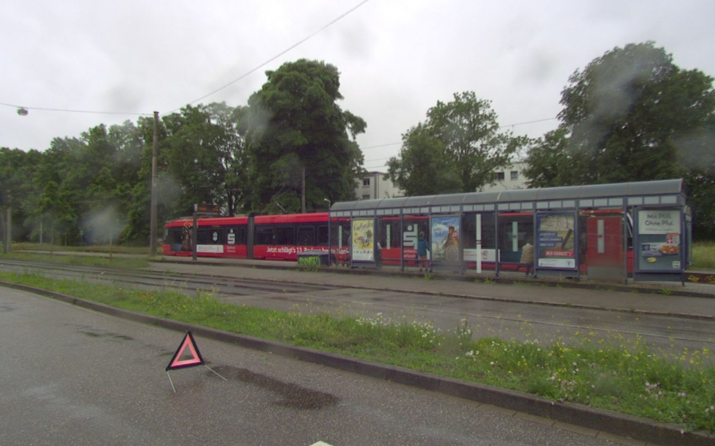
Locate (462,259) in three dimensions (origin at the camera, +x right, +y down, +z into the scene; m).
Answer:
(3.84, 1.30, 17.67)

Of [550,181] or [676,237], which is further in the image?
[550,181]

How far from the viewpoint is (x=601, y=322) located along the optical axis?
1487 centimetres

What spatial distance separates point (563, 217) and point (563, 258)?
129 centimetres

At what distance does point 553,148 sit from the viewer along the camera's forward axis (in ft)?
195

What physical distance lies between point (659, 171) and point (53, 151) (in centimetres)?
8235

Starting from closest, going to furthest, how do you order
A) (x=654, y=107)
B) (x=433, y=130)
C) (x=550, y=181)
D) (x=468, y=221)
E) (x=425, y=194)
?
(x=468, y=221)
(x=654, y=107)
(x=425, y=194)
(x=550, y=181)
(x=433, y=130)

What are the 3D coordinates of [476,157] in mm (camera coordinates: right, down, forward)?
(15619, -8420, 63467)

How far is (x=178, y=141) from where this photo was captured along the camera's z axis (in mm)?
49783

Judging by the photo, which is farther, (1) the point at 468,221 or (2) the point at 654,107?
(2) the point at 654,107

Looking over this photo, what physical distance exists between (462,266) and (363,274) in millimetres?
4248

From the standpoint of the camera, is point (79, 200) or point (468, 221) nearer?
point (468, 221)

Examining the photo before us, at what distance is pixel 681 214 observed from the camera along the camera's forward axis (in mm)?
14311

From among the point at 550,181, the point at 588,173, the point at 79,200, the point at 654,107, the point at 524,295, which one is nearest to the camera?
the point at 524,295

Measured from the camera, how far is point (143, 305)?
29.1 feet

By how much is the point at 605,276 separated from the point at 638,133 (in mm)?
32750

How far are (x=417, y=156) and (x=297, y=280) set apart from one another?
33885mm

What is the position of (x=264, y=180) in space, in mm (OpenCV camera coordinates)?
(-8888, -3929, 44796)

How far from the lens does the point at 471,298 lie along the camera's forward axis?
45.2 ft

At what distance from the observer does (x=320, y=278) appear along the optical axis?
19369 millimetres

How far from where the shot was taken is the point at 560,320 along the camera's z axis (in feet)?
50.8

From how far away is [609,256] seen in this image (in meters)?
14.9

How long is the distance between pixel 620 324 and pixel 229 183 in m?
41.1
